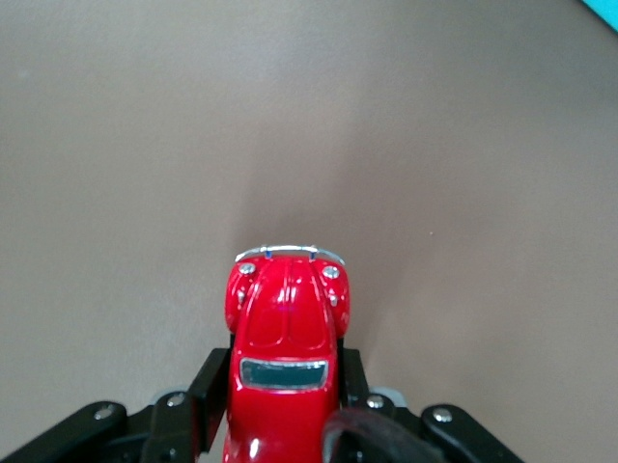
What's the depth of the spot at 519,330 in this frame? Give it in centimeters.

The spot at 519,330 sits about 20.4 centimeters away.

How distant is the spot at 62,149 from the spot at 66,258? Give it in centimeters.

About 5.5 centimeters, straight-line.

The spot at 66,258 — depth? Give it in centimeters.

19.0 centimeters.

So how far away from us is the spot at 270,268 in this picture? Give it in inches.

Roughly 5.5 inches from the viewpoint.

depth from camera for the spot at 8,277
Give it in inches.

Somewhere near 7.4 inches.

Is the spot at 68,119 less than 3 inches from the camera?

nope

